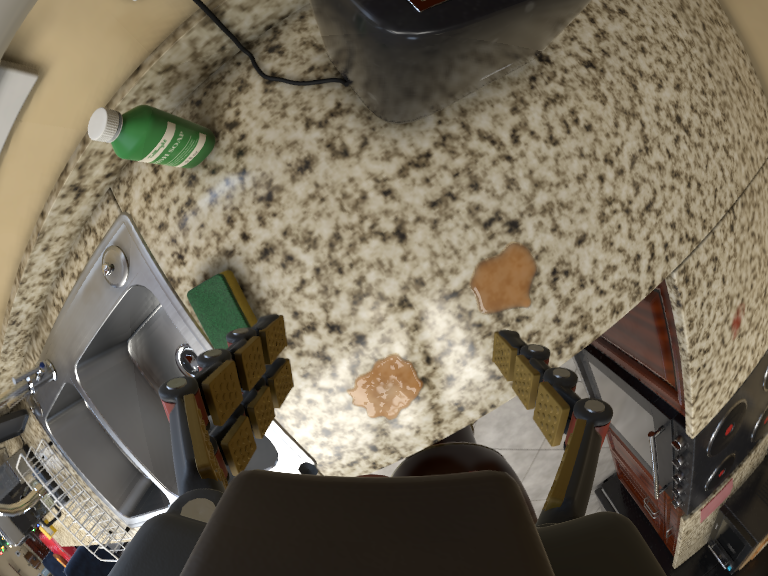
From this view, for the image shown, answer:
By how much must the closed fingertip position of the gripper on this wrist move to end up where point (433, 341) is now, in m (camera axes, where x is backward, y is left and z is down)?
(-0.240, -0.060, 0.032)

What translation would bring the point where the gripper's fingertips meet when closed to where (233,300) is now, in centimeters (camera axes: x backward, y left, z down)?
(-19.9, 18.6, -2.1)

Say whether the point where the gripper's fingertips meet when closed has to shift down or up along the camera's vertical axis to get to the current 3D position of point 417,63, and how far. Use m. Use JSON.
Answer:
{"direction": "up", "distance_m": 0.194}

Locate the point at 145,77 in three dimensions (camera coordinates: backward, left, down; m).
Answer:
(-0.242, 0.271, -0.239)

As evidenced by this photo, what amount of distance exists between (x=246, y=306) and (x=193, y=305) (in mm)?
72

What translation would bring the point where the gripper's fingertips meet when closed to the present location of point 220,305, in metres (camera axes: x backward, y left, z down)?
(-0.201, 0.205, -0.014)

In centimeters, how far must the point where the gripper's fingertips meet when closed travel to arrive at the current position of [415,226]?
23.6

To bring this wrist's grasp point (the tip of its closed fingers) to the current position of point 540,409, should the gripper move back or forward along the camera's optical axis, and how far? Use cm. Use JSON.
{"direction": "back", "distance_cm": 5.6}

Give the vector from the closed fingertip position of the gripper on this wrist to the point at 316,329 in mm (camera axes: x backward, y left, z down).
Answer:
(-239, 89, 17)

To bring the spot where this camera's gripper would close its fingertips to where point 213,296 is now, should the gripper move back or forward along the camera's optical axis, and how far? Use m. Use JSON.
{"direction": "forward", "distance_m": 0.198}

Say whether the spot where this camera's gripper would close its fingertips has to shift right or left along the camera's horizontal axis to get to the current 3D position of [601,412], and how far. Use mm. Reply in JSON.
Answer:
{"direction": "right", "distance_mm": 69}

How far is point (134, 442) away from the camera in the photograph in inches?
19.74

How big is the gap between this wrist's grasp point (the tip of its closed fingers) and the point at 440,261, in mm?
236

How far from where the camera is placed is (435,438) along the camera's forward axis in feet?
1.450

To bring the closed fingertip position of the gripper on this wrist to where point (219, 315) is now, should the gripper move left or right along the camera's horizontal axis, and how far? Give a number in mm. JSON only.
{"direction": "left", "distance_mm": 209}

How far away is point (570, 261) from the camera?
1.241 ft

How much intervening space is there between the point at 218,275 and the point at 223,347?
0.311 feet

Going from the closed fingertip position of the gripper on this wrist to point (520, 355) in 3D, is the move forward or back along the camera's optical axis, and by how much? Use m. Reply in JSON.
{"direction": "back", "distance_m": 0.028}

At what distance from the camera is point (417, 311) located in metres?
0.397

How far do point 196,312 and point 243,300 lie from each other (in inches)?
2.63
